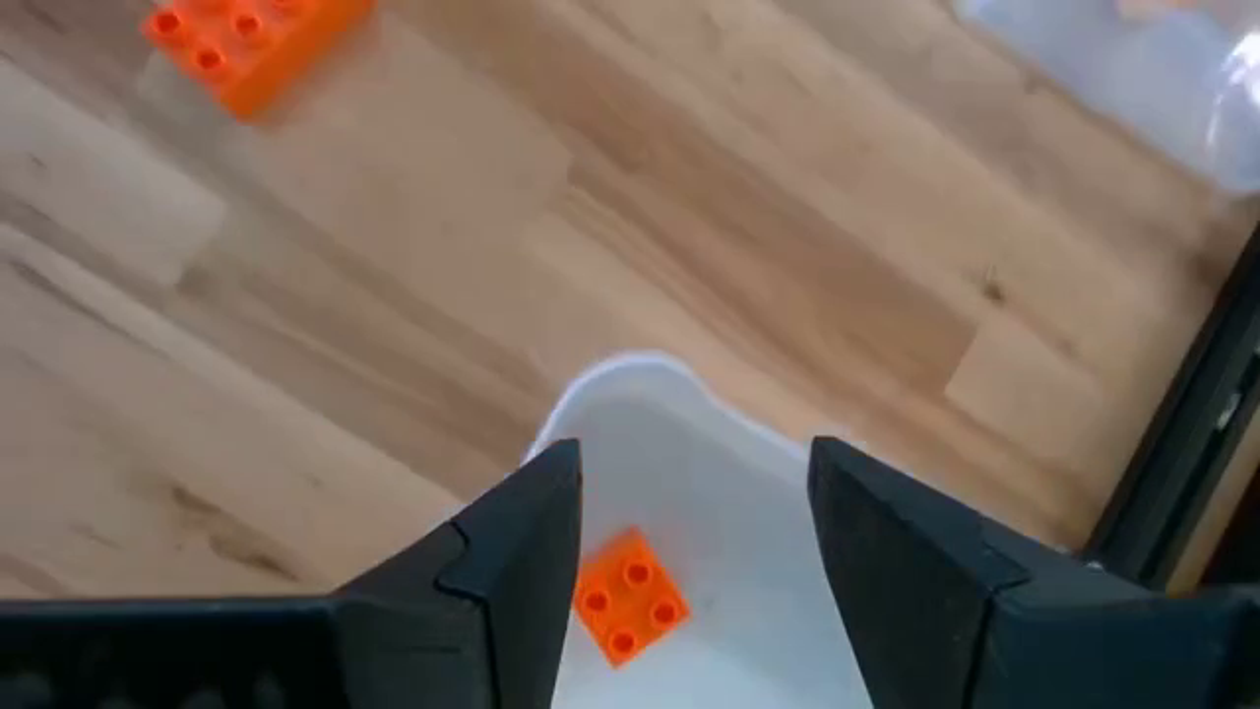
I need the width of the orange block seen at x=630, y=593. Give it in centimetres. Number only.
3.2
